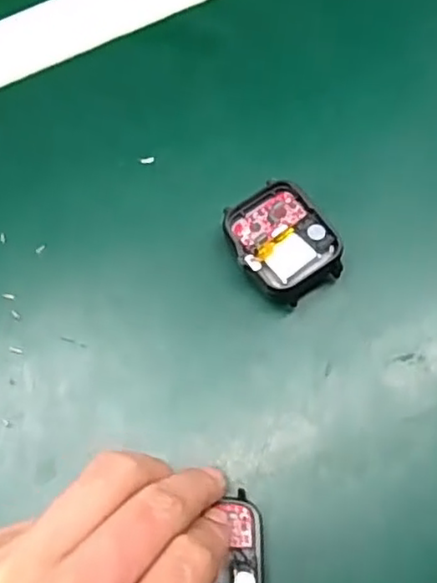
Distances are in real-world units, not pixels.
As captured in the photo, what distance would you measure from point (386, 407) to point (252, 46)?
7.33 inches

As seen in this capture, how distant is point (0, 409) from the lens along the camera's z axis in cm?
25.7

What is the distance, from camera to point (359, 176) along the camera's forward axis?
298 millimetres

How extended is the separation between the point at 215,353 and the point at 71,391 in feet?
0.20

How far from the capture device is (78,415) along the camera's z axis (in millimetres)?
258

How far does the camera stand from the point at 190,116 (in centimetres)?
30.7

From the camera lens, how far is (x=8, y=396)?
0.26 m

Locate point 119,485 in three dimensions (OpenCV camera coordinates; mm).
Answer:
(-30, 58, 195)

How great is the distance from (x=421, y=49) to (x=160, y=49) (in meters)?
0.13

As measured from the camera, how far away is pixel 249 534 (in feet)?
0.77

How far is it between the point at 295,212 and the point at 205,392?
83 millimetres

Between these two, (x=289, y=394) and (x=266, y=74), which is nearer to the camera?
(x=289, y=394)

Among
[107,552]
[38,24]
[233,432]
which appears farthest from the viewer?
[38,24]

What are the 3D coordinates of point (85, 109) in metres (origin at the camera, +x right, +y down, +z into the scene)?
(-0.065, -0.089, 0.309)

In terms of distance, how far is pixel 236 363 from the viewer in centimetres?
26.7

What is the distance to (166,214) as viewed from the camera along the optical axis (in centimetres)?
28.9

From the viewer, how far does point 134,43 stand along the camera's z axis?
0.33 meters

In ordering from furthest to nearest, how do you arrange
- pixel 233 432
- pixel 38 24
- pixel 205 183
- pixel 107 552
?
pixel 38 24, pixel 205 183, pixel 233 432, pixel 107 552

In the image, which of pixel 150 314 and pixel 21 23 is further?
pixel 21 23

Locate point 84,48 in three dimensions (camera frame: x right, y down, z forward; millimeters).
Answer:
(-69, -124, 322)

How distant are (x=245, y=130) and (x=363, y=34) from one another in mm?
85

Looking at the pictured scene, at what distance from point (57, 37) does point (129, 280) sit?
0.14 meters

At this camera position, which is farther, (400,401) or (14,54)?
(14,54)
